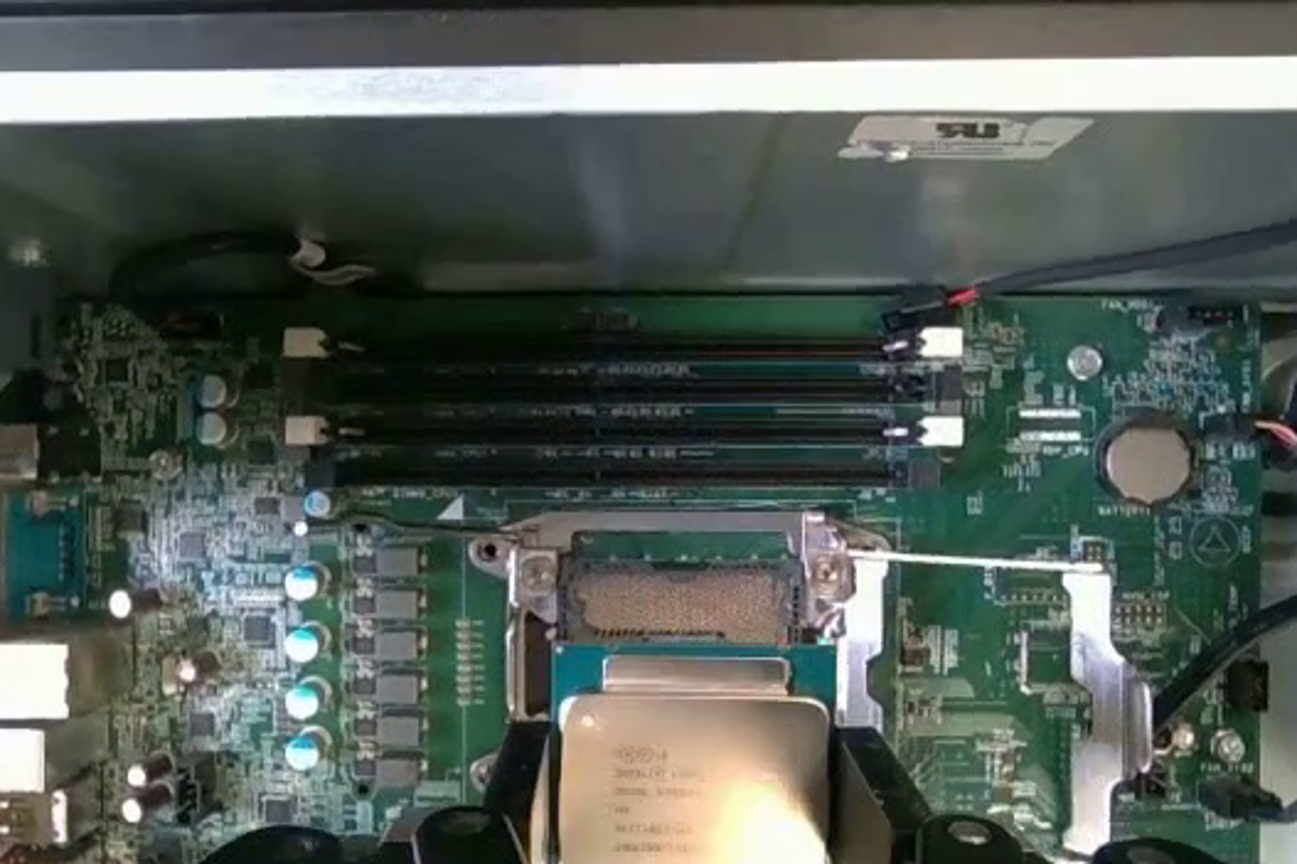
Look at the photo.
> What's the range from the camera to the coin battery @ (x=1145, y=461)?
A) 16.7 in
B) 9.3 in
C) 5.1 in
B)
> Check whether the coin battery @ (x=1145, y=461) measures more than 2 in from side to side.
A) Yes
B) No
B)
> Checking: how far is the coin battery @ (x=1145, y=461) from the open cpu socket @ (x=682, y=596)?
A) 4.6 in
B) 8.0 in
A)
